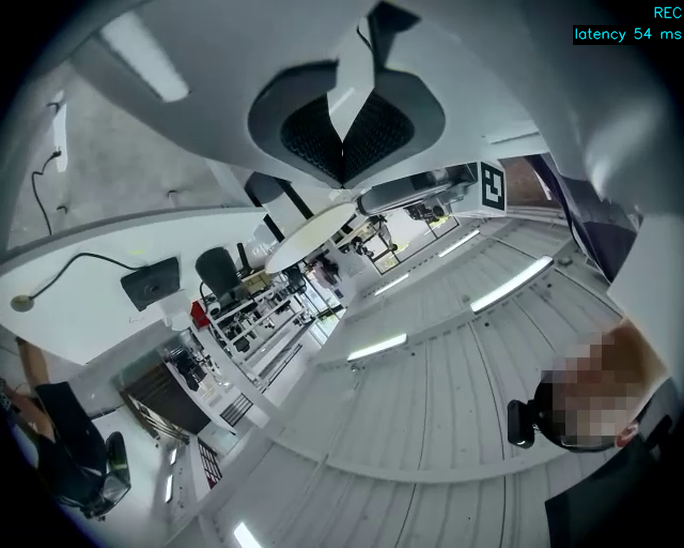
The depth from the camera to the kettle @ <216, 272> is 45 centimeters.
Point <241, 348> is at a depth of 424 centimeters.
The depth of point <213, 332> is 236 centimeters.
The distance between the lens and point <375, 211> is 17 centimeters.
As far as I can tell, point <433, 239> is 452 centimeters from the camera.
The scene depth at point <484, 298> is 162 centimeters.
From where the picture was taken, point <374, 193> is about 16 centimeters away.
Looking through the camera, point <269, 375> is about 239 centimeters away.
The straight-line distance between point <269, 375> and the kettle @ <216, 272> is 279 centimeters.
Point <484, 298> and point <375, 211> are 231 centimeters apart.
